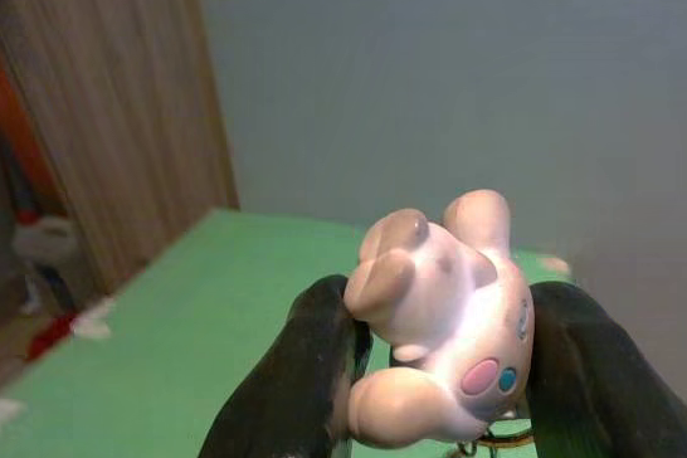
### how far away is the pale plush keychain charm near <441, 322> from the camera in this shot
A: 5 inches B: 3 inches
B

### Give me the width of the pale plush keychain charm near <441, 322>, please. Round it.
1 inch

